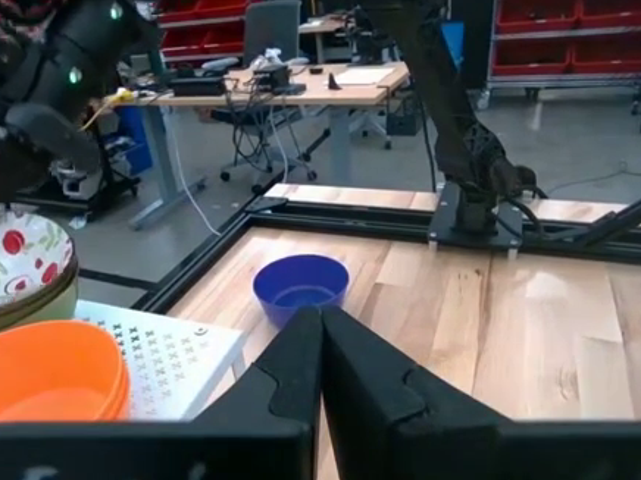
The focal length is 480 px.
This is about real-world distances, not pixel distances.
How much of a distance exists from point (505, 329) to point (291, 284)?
26.8 cm

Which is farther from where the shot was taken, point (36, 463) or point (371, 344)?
point (371, 344)

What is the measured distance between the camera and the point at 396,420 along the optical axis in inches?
2.33

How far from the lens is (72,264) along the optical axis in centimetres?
31.9

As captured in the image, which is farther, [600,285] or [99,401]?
[600,285]

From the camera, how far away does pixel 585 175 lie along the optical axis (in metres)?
3.158

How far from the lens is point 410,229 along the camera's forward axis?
763mm

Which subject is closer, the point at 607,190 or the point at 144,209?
the point at 607,190

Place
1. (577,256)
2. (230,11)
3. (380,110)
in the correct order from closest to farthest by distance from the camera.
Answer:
(577,256)
(380,110)
(230,11)

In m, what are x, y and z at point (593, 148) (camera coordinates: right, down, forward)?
(1.908, -0.639, 3.520)

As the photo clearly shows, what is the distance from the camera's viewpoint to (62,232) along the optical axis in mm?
340

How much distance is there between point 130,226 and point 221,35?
9.911ft

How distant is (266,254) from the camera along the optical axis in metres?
0.752

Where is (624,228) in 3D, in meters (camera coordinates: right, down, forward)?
(0.394, -0.015, 0.654)

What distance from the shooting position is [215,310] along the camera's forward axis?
2.068 ft

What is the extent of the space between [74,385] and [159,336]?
81mm

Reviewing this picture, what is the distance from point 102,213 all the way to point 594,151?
3470mm

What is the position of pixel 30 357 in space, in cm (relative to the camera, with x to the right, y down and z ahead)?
(-17.2, 7.0, 26.6)

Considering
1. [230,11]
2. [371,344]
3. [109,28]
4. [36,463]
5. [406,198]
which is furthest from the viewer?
[230,11]

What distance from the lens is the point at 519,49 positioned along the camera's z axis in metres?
4.736

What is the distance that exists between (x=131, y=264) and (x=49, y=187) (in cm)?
126.1

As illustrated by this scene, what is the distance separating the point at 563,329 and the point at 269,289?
34.9 centimetres

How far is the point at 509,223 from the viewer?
2.379 feet
